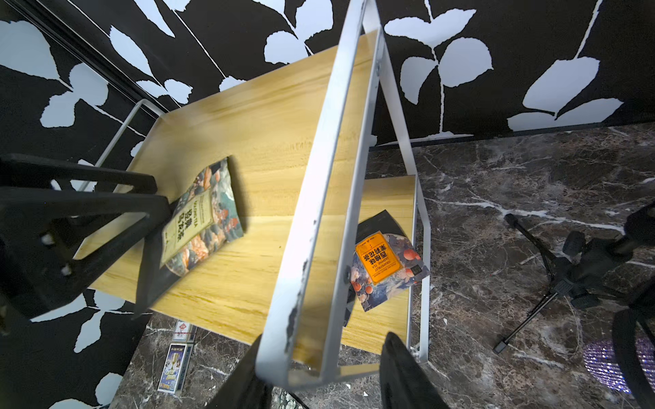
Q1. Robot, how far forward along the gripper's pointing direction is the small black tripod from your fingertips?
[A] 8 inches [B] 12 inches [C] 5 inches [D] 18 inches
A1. C

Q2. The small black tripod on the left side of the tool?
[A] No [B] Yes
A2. A

